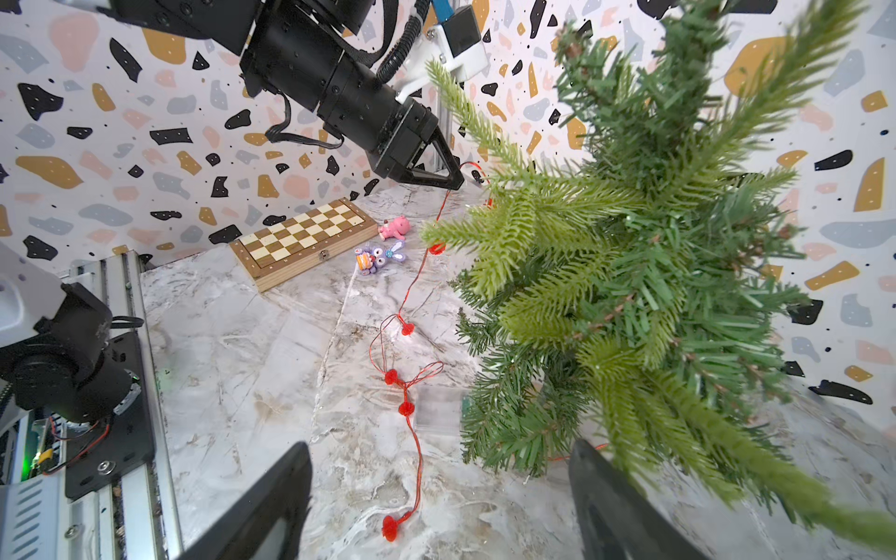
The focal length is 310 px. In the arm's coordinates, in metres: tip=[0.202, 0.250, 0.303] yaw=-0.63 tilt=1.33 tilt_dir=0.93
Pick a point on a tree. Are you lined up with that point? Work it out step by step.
Tree: pixel (623, 298)
Where the gripper would land, going straight down: below the picture
Gap right in the picture ≈ 0.086 m
Gap up in the picture ≈ 0.070 m
Picture right, in the arm's axes = (cos(yaw), sin(yaw)) = (cos(-0.63), sin(-0.63)) = (0.808, -0.589)
Picture up, in the arm's axes = (-sin(yaw), cos(yaw)) = (0.589, 0.808)
Move = gap right × picture right + gap up × picture up = 0.086 × (0.808, -0.589) + 0.070 × (0.589, 0.808) = (0.111, 0.006) m
Target = tip + move = (0.202, 0.250) + (0.111, 0.006) = (0.313, 0.256) m
Length of the move = √(0.111² + 0.006²) = 0.111 m
Lined up (within 0.02 m)? 0.111 ≥ 0.02, so no
